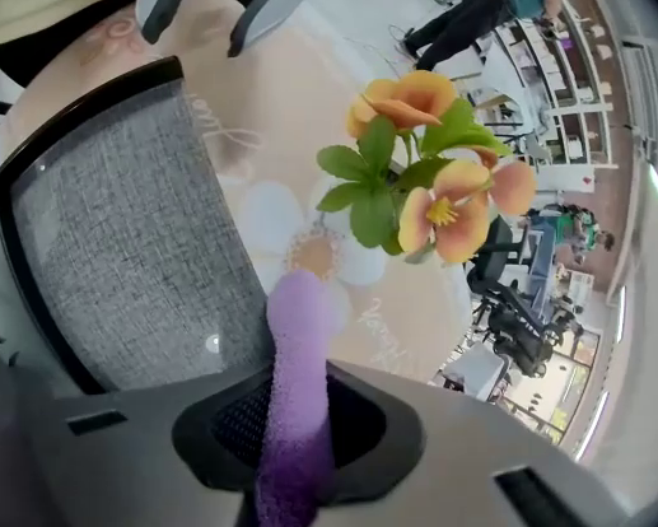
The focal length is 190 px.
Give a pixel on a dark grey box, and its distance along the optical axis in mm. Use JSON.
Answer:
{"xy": [127, 251], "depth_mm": 73}

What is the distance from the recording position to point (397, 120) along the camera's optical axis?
0.267 feet

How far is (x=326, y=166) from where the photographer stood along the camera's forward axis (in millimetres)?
100

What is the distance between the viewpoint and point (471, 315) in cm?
41.8

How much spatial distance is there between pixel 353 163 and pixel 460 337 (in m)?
0.499

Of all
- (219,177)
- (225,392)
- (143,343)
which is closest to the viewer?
(225,392)

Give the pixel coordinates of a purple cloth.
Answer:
[301,367]

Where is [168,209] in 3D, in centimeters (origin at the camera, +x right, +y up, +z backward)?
(-8.6, 3.0, -8.2)

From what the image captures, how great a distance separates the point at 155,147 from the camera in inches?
2.81

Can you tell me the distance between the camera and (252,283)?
11.2 centimetres

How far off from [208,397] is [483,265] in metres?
1.584

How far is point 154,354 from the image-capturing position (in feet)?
0.282

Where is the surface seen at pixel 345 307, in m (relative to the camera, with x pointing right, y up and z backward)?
(0.021, -0.053, -0.232)

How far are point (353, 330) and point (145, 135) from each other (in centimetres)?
27.3

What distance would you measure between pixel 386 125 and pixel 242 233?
0.137m

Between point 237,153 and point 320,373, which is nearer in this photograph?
point 320,373

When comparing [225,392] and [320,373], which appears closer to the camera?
[225,392]

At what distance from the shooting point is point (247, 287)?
111 mm

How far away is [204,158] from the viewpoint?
0.087m
